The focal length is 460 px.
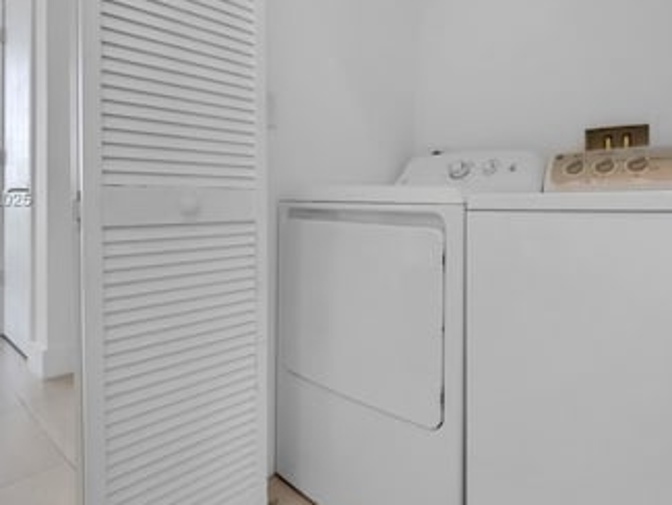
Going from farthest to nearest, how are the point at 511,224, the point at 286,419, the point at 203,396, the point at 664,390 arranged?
the point at 286,419 > the point at 203,396 > the point at 511,224 > the point at 664,390

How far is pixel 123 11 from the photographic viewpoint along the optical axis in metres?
1.13

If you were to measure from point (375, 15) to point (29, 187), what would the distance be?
225cm

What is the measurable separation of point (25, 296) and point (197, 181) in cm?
234

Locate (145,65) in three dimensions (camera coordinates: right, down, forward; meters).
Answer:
(-0.44, -0.47, 1.18)

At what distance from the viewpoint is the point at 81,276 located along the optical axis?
115cm

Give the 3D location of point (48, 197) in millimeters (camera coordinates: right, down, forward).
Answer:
(-1422, -323, 2712)

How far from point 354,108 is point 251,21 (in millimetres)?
529

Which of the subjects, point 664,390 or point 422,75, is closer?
point 664,390

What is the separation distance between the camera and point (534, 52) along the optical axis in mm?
1494

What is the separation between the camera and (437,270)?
1085 mm

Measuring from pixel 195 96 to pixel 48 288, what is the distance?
2.00 metres

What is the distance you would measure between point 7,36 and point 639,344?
4.07 m

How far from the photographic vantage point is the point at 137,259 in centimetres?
122

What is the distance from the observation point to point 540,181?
4.53ft

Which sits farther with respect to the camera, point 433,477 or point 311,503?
point 311,503

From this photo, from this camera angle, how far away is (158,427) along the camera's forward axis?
50.6 inches

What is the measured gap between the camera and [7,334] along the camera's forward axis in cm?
359

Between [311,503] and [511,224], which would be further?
[311,503]

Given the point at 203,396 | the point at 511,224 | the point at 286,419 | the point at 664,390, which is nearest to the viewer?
the point at 664,390

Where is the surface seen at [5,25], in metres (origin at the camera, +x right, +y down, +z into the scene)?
(-2.13, -1.56, 3.41)

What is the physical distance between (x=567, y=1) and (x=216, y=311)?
1.52 meters

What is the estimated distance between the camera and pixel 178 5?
120cm
